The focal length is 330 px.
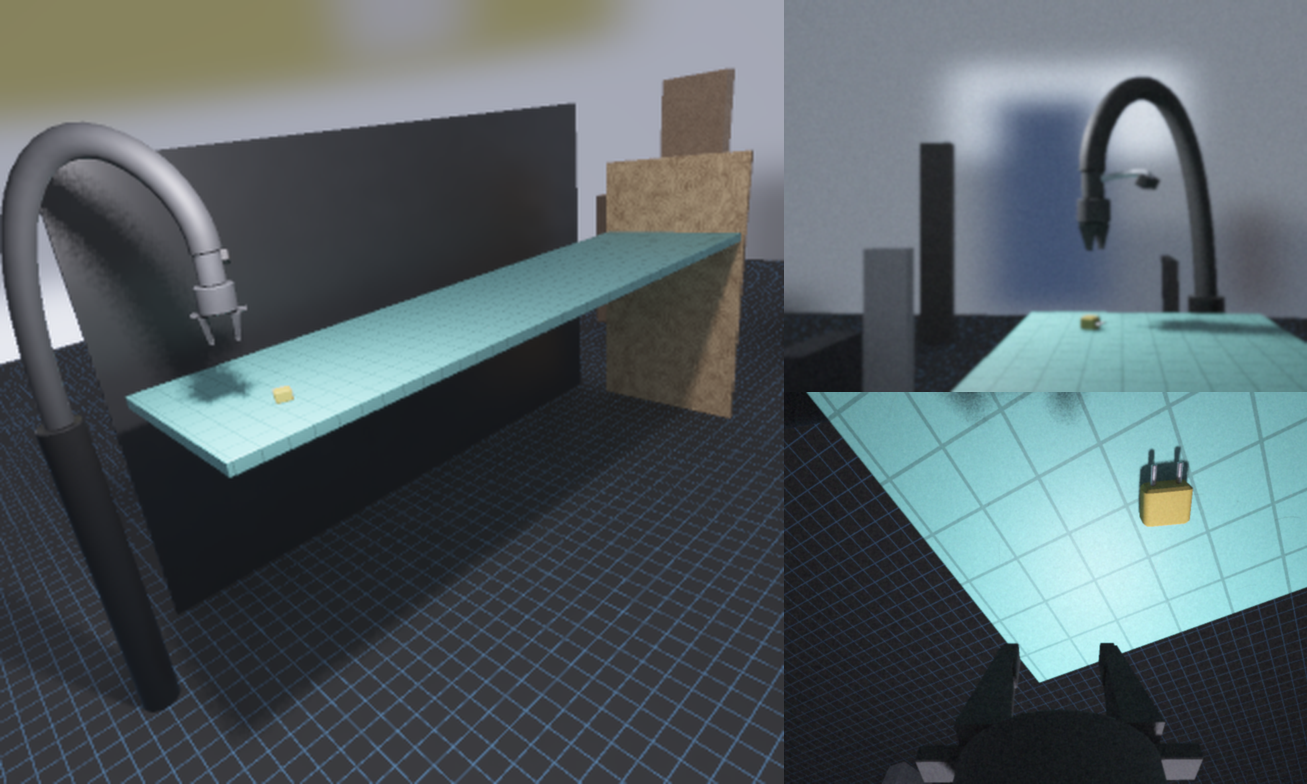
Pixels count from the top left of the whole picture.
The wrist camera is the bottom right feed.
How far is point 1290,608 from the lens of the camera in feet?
3.763

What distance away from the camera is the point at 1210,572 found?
29.9 cm

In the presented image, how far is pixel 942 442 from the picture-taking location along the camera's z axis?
0.838ft

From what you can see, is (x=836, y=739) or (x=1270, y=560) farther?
(x=836, y=739)

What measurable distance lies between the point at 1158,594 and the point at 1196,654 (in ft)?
3.672

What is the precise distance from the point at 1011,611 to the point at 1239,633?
118.4cm

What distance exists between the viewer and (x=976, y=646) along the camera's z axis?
1.330 meters

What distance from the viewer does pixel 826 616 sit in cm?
129.3

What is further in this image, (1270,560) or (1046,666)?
(1046,666)

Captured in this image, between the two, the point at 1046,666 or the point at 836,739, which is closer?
the point at 1046,666

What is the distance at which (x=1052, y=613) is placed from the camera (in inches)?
13.20

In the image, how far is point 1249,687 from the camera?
1369mm

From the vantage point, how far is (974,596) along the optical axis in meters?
0.330

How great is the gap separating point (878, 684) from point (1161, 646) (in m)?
1.214

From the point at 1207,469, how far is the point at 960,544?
0.214 meters

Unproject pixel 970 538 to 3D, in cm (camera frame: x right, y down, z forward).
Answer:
(-6.6, -4.4, 29.7)

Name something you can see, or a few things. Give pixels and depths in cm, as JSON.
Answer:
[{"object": "plug", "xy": [1165, 500], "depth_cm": 24.3}]

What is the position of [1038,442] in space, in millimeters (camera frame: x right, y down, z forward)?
(-5, -110, 251)
